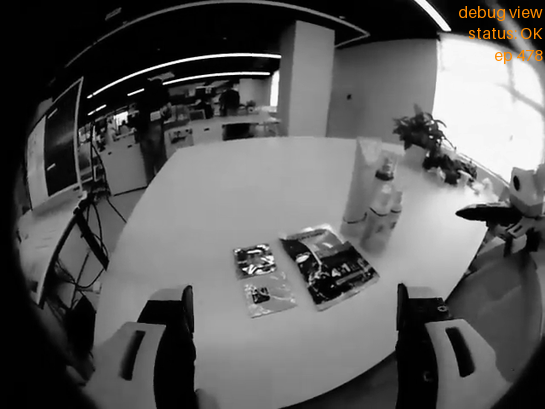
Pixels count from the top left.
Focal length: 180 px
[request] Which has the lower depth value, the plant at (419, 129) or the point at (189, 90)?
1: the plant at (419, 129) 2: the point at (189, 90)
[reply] 1: the plant at (419, 129)
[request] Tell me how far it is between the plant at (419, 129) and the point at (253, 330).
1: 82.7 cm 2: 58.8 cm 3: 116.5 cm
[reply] 3: 116.5 cm
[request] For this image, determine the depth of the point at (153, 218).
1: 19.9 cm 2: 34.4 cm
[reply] 2: 34.4 cm
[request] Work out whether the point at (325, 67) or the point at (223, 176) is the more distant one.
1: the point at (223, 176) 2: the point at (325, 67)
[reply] 2: the point at (325, 67)
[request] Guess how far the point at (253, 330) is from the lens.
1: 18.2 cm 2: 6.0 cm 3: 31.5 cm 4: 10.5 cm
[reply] 1: 18.2 cm
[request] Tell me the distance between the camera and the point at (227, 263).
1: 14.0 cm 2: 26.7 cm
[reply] 2: 26.7 cm
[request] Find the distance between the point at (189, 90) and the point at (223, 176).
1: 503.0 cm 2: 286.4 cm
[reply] 1: 503.0 cm
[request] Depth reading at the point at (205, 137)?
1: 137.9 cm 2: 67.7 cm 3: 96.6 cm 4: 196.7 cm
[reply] 4: 196.7 cm
